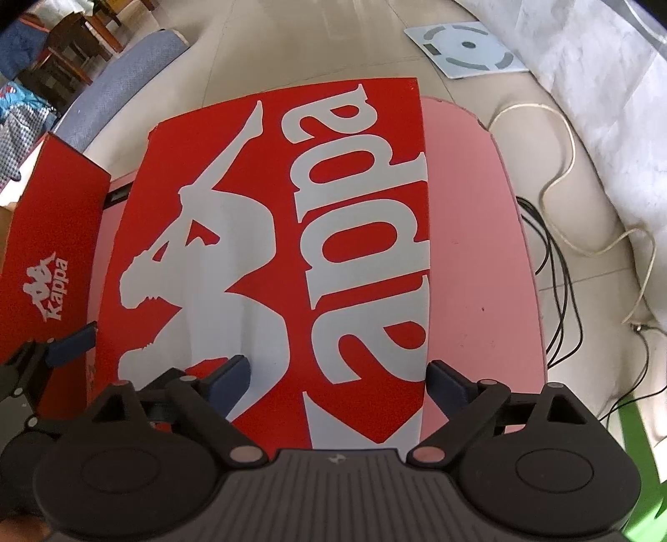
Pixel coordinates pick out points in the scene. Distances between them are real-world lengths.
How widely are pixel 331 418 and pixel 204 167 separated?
17.0 cm

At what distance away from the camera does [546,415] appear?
0.199 ft

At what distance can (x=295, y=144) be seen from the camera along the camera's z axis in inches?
6.66

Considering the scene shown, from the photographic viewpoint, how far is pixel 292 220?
15.7 cm

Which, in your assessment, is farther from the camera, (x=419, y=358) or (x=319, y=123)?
(x=319, y=123)

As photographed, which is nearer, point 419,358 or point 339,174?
point 419,358

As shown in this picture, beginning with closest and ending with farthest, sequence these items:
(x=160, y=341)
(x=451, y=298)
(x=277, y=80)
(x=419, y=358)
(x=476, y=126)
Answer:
(x=419, y=358), (x=160, y=341), (x=451, y=298), (x=476, y=126), (x=277, y=80)

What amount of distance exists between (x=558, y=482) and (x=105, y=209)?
415 millimetres

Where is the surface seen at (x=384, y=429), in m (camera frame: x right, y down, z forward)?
(0.020, 0.058, 0.119)

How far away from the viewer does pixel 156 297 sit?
16.4 centimetres

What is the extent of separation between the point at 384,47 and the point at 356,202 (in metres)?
0.736

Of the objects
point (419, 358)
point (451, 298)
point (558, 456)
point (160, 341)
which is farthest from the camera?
point (451, 298)

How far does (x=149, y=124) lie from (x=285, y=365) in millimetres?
967

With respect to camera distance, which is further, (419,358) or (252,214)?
(252,214)

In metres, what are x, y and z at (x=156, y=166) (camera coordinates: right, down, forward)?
(-0.137, -0.093, 0.195)

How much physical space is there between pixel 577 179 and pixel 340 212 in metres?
0.549

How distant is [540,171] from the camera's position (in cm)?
44.4

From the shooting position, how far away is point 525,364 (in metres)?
0.154

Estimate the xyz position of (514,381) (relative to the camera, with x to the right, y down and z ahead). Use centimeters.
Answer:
(10.3, 5.4, 15.3)

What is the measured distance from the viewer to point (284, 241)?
0.155 m

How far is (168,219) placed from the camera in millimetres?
178

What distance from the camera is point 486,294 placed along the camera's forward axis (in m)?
0.170

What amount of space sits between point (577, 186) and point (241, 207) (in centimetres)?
57.6
